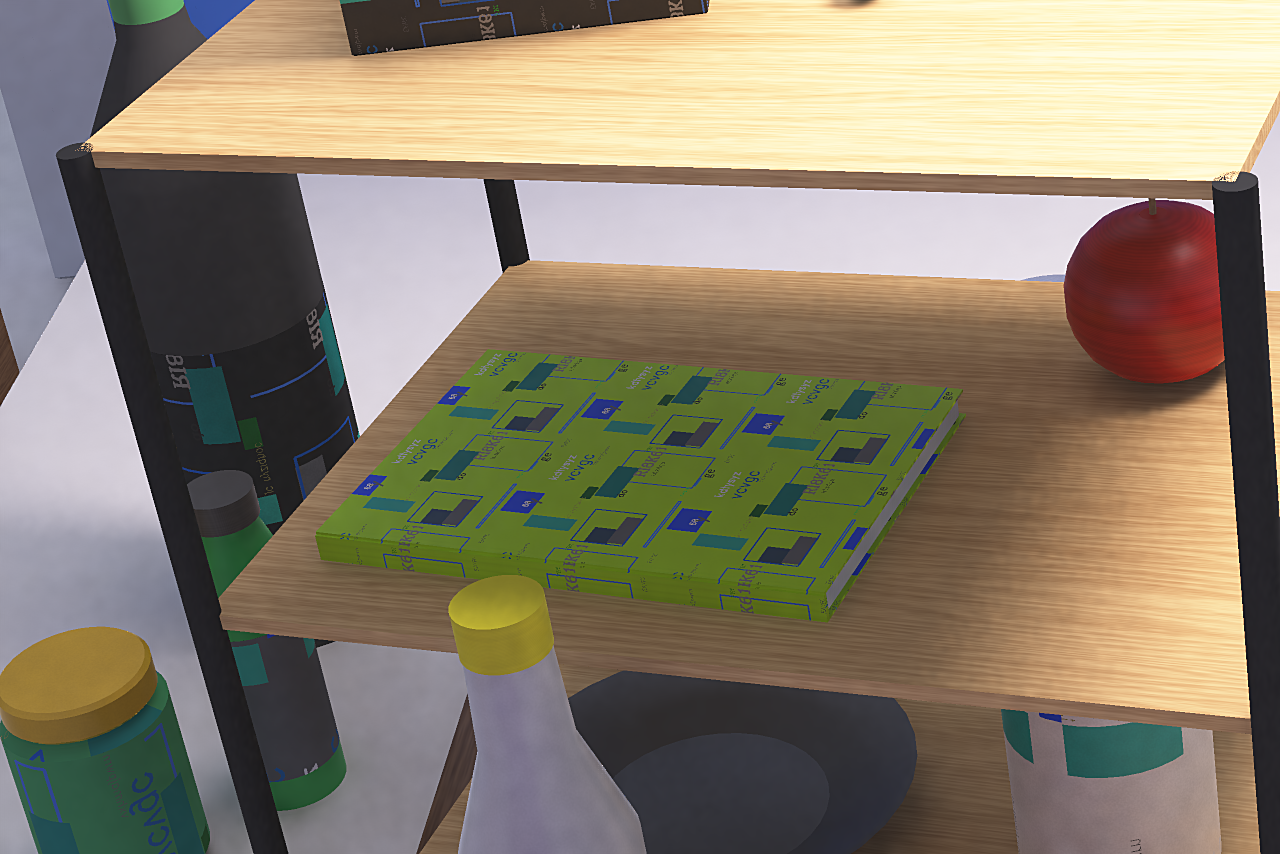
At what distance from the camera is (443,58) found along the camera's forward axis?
95.4 cm

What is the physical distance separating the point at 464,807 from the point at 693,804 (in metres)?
0.097

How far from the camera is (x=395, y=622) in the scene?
99.8 centimetres

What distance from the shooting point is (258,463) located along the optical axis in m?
1.287

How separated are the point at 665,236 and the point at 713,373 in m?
0.562

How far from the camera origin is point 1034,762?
105.3 centimetres

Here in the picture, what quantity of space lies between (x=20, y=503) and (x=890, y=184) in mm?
779

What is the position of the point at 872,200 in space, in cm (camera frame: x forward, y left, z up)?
(164.3, -12.9, 12.6)

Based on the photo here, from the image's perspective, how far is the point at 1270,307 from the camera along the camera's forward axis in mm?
1089

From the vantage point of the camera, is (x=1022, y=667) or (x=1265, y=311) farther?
(x=1022, y=667)

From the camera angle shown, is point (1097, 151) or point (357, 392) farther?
point (357, 392)

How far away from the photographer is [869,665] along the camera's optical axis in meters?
0.932

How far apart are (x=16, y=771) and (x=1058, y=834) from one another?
1.342ft

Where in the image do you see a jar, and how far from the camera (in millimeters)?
(98,748), 1149 millimeters

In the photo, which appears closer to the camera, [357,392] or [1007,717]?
[1007,717]

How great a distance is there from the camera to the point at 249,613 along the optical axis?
1018 mm

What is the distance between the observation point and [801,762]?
1.185 m

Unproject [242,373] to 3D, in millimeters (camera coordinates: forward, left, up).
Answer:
(1266, 170, 23)
